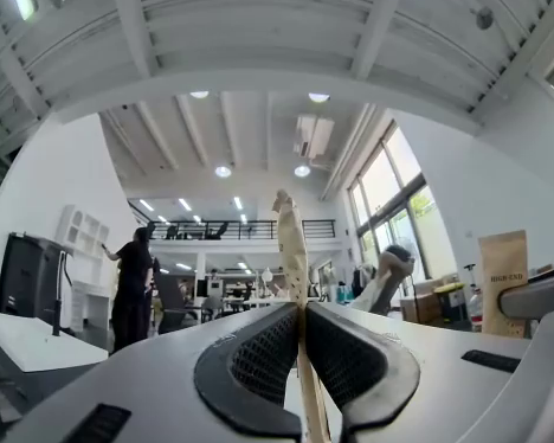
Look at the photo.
lens-to-flat tan toothbrush located at column 288, row 250 distance (meters)	0.10
the surface at column 149, row 92 depth (from camera) (meters)	1.20
the surface at column 256, row 219–the flat tan toothbrush located at column 288, row 250 distance (meters)	6.62
the surface at column 290, row 268 vs the surface at column 257, row 186 nearer	surface at column 290, row 268
measured depth of the surface at column 423, row 224 (meters)	2.88
camera range to the surface at column 365, row 130 (meters)	4.07
farther from lens, the surface at column 256, row 219 or the surface at column 236, row 68	surface at column 256, row 219
